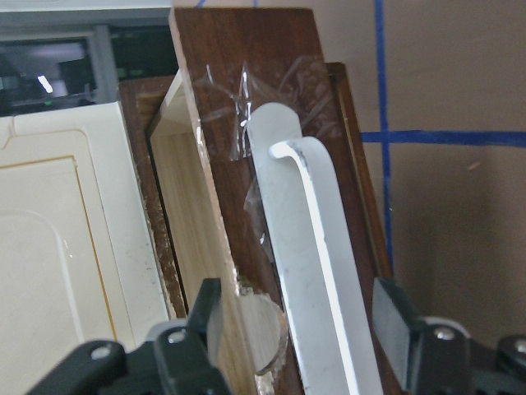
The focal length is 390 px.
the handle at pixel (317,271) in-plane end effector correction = Right: 0.8 centimetres, then up: 0.9 centimetres.
